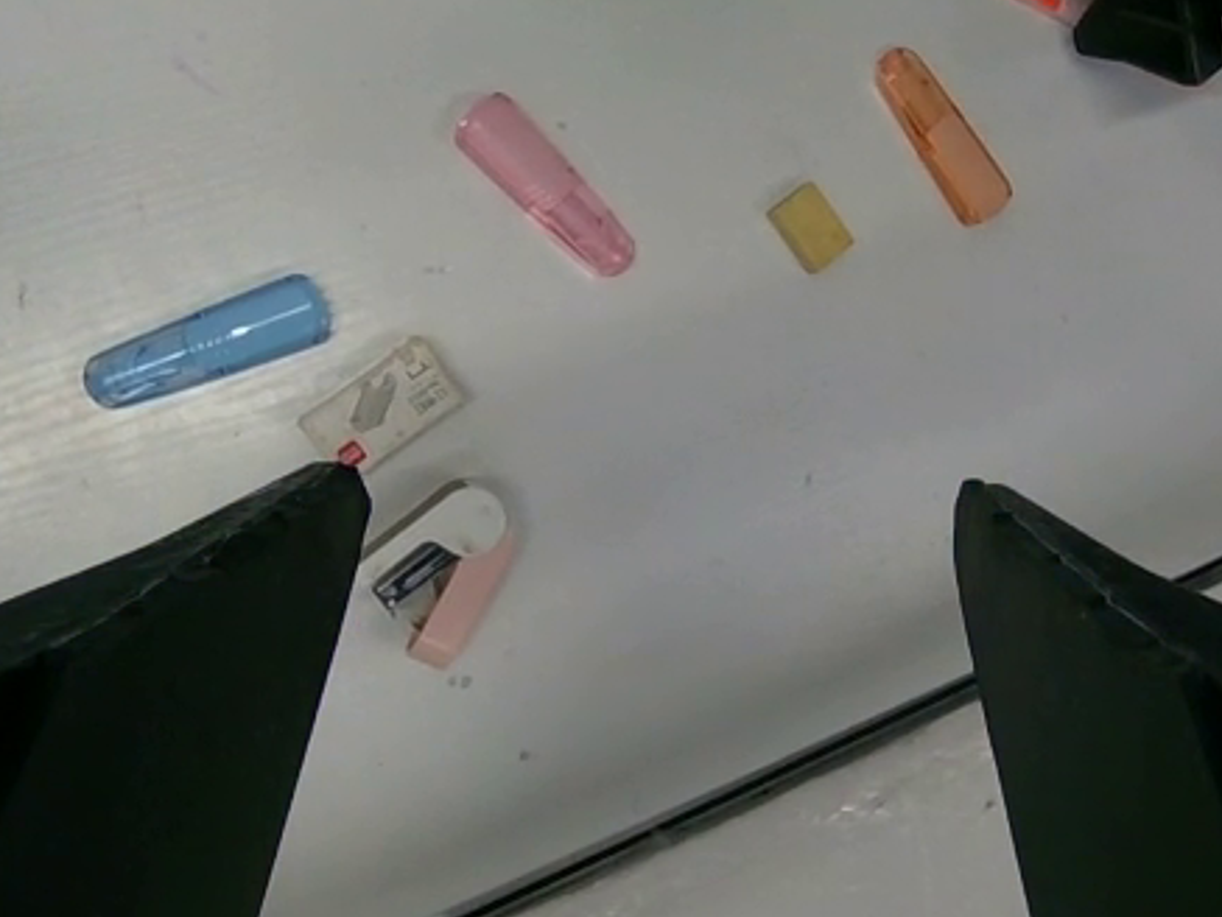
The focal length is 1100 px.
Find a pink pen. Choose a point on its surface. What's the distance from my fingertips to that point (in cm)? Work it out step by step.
Where the fingertips would meet: pixel (651, 496), depth ~ 14.9 cm
Pink pen: pixel (493, 132), depth ~ 42.2 cm
Forward = object depth - fingertip depth = 42.2 - 14.9 = 27.3 cm
Right of the fingertips ~ -7.2 cm
Down from the fingertips ~ -10.9 cm
Total distance = sqrt(forward**2 + right**2 + down**2) = sqrt(27.3**2 + (-7.2)**2 + (-10.9)**2) = 30.3 cm
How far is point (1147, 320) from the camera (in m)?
0.523
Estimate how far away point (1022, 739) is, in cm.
11.8
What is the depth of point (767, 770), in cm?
46.5
